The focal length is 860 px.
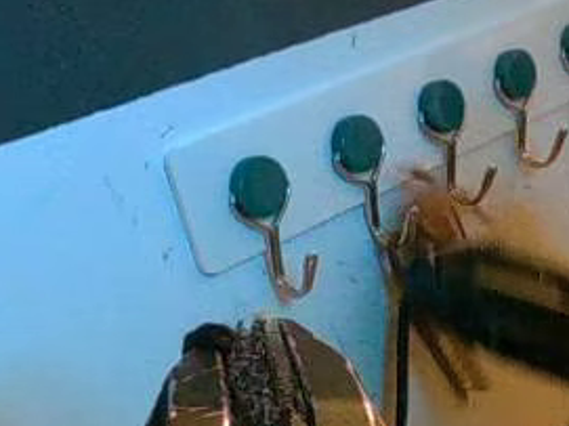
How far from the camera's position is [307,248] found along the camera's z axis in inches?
9.00

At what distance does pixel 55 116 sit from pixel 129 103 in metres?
0.02

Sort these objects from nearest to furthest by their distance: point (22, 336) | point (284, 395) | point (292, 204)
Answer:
point (284, 395) < point (22, 336) < point (292, 204)

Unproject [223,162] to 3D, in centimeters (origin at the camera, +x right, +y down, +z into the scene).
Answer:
(-1.5, -1.2, 21.5)

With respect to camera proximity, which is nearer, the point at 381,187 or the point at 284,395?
the point at 284,395

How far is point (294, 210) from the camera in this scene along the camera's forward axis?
8.91 inches

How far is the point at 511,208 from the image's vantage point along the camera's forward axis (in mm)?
274

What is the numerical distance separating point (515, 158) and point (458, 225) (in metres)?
0.03

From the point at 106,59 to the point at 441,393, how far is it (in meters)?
0.14

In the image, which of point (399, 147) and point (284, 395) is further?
point (399, 147)

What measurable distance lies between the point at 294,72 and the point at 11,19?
7.6 cm

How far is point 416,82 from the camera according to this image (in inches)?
9.93

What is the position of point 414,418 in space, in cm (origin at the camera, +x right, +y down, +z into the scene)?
(3.7, 5.9, 25.1)

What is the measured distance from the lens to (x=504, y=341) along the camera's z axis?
23.2cm

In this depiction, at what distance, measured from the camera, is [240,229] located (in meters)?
0.22

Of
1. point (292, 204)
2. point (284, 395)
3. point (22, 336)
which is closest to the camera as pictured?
point (284, 395)

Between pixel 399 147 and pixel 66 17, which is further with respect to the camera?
pixel 399 147

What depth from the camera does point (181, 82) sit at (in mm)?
210

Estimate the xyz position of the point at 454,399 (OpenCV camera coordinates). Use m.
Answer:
(0.049, 0.055, 0.259)

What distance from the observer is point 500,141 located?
0.890 ft

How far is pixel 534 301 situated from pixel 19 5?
0.14 metres

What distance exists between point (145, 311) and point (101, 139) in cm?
4.2

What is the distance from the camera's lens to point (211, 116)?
0.21 m
